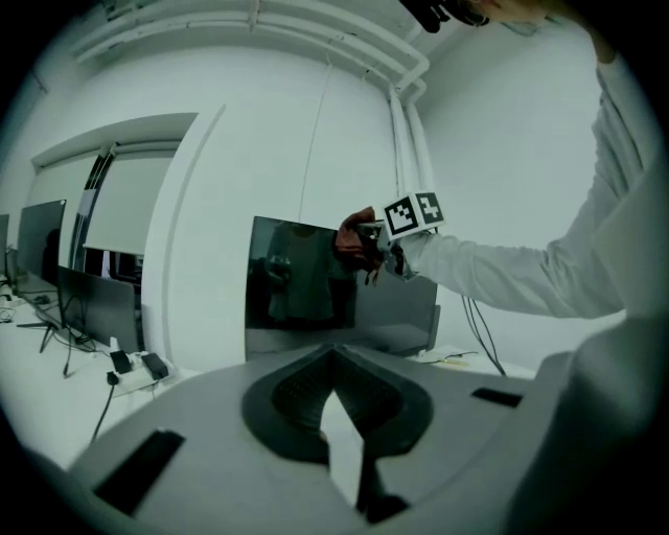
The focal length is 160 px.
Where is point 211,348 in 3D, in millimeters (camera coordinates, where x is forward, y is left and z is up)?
(452, 441, -295)

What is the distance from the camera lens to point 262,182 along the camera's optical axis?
0.56 meters

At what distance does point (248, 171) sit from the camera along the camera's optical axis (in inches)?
20.98

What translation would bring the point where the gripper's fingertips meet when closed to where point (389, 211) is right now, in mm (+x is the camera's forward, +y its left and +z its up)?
(145, -88, 149)

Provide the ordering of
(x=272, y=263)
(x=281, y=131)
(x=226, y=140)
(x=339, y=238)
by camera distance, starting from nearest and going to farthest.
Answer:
(x=272, y=263) → (x=339, y=238) → (x=226, y=140) → (x=281, y=131)

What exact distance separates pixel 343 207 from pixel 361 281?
42.0 cm

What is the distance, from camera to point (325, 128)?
67.7 centimetres

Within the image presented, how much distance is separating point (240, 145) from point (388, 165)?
2.598ft

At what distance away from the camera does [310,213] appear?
0.63m

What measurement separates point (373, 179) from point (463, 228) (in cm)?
61.9

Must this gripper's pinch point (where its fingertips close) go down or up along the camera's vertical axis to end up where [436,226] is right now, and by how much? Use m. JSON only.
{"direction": "up", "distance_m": 0.120}

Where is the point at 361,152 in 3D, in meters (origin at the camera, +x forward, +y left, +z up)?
(0.754, -0.153, 0.639)

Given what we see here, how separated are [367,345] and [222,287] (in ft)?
1.69

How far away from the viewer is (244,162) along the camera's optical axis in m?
0.53

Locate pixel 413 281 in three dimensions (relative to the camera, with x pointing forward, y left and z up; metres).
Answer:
(0.476, -0.257, -0.046)

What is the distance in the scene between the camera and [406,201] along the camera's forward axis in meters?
0.23

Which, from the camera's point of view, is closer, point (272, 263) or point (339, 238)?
point (272, 263)

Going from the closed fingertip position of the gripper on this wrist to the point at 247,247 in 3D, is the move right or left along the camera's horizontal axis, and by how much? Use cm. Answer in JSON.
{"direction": "left", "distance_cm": 31.9}

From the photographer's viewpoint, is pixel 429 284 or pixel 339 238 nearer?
pixel 339 238

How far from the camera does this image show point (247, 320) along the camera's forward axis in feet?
1.03

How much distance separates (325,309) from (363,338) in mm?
144

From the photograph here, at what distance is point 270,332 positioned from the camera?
0.33 m

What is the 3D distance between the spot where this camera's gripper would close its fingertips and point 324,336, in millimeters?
292

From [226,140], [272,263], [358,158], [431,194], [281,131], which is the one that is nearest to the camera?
[431,194]

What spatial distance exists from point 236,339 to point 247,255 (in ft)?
1.01

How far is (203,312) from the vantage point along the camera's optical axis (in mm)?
453
